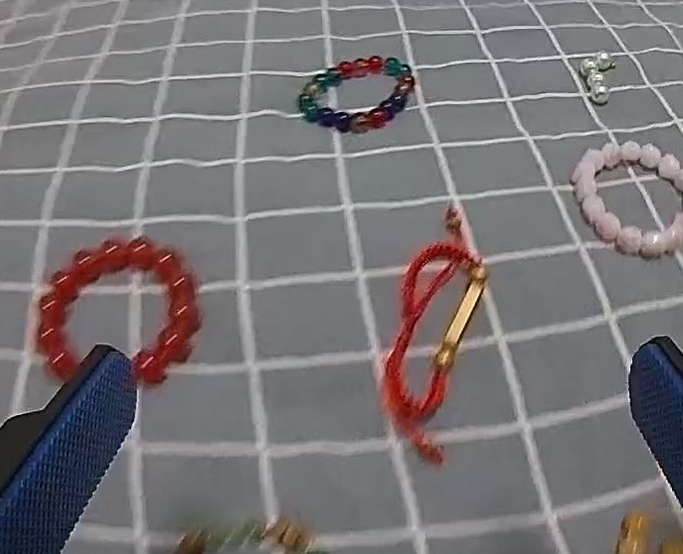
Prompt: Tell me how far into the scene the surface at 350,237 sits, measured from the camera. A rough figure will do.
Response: Judging by eye, the surface at 350,237 is 27 cm from the camera.

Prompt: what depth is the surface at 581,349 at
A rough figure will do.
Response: The distance from the camera to the surface at 581,349 comes out to 23 cm.

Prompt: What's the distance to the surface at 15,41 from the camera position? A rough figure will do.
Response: The estimated depth of the surface at 15,41 from the camera is 38 cm.

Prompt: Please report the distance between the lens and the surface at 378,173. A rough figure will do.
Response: The distance between the lens and the surface at 378,173 is 29 cm.

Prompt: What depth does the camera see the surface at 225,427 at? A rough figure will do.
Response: Looking through the camera, the surface at 225,427 is about 22 cm away.

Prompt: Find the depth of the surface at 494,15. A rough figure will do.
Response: In this image, the depth of the surface at 494,15 is roughly 38 cm.

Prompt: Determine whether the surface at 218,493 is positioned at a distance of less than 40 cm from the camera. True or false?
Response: True

